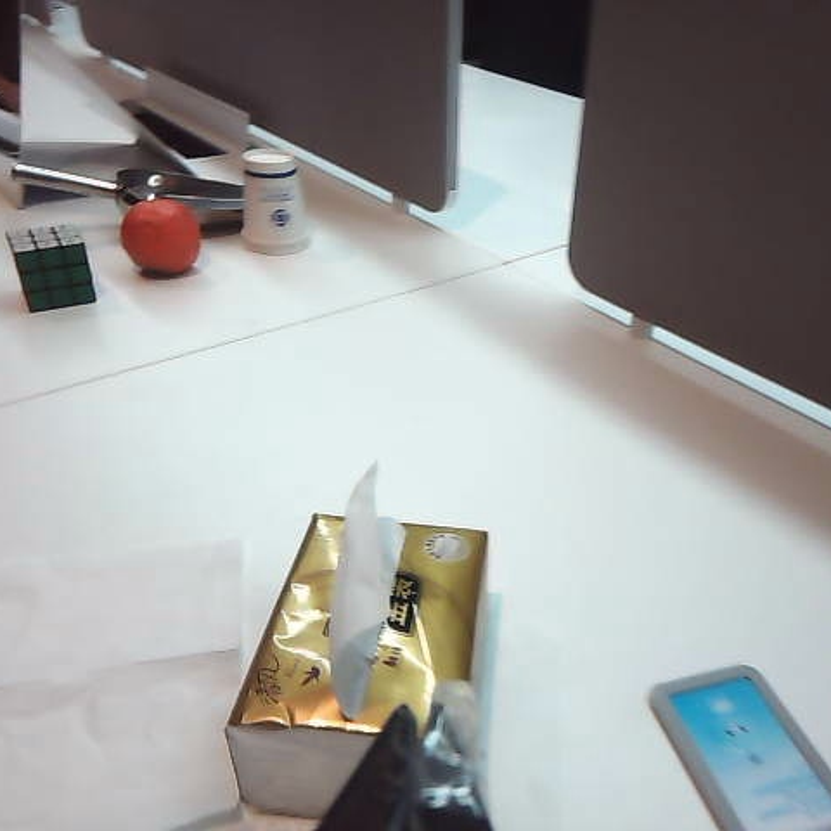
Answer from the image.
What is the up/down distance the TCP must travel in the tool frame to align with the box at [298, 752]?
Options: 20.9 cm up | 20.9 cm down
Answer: 20.9 cm down
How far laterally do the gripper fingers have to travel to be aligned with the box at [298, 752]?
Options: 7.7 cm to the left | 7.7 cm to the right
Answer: 7.7 cm to the left
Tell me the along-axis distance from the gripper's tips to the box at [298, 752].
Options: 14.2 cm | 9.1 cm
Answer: 14.2 cm
